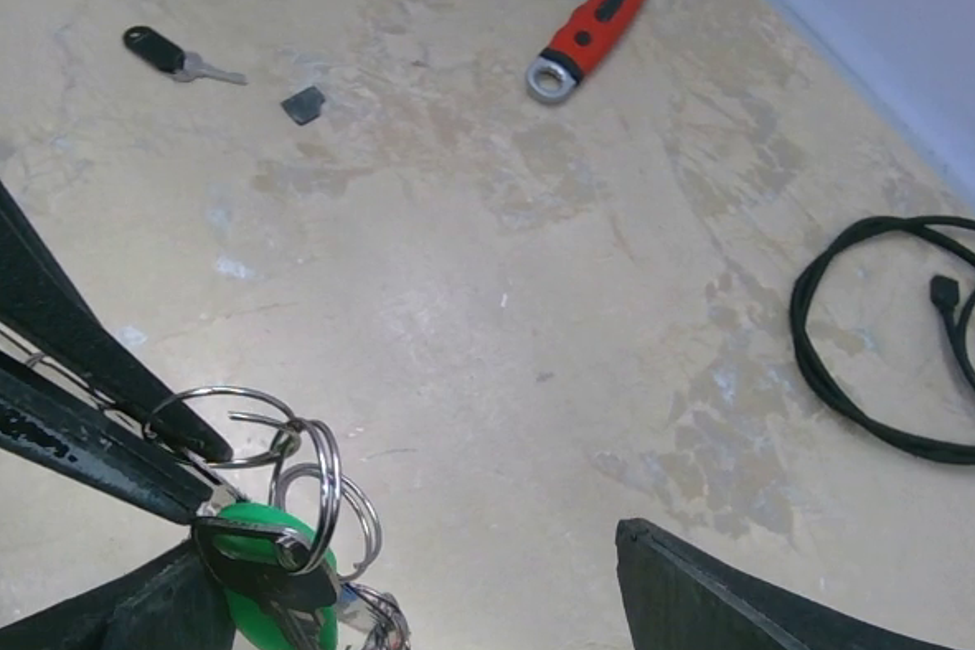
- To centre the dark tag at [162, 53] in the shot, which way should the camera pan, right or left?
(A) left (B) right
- (A)
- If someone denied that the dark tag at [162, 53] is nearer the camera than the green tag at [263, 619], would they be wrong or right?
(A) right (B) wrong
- (A)
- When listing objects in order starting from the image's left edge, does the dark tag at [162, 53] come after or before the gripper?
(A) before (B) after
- (A)
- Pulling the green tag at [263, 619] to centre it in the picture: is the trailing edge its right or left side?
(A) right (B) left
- (B)
